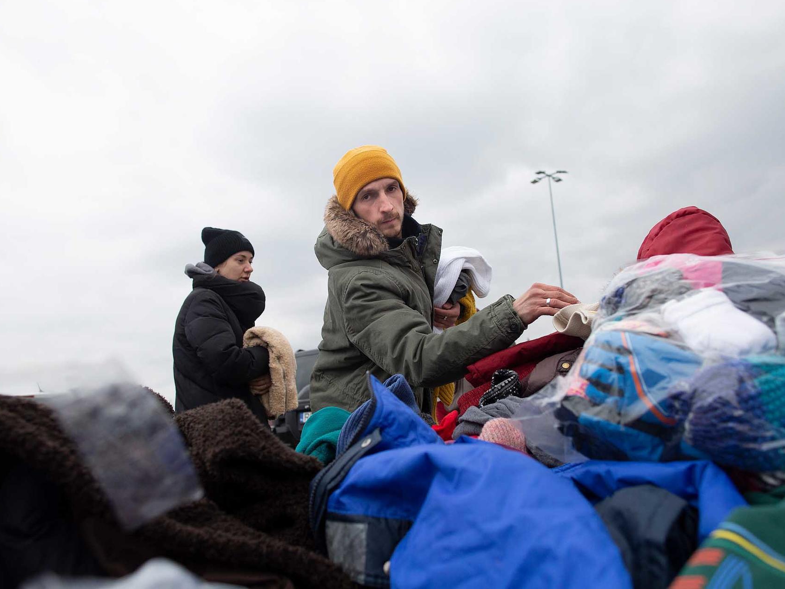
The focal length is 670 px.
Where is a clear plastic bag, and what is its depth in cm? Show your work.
Position in the image: (129, 449)
Opposite edges: (80, 391), (177, 505)
Size in pixels = √((177 − 80)² + (505 − 391)²) = 150 px
Actual size ≈ 21.5 cm
Distance = focal length × actual size / size in pixels = 670 × 21.5 / 150 = 96.0 cm
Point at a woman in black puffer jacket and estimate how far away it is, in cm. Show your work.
Position in the image: (219, 327)
Opposite edges: (215, 400), (224, 230)
Size in pixels = √((224 − 215)² + (400 − 230)²) = 170 px
Actual size ≈ 86.9 cm
Distance = focal length × actual size / size in pixels = 670 × 86.9 / 170 = 342.5 cm
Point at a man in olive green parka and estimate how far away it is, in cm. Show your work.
Position in the image: (396, 294)
Opposite edges: (333, 169), (443, 383)
Size in pixels = √((443 − 333)² + (383 − 169)²) = 241 px
Actual size ≈ 82.3 cm
Distance = focal length × actual size / size in pixels = 670 × 82.3 / 241 = 228.8 cm
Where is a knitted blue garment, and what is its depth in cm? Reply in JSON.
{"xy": [767, 415], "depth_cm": 94.2}
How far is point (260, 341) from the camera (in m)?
3.644
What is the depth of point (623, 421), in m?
1.057
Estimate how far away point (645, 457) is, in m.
1.066
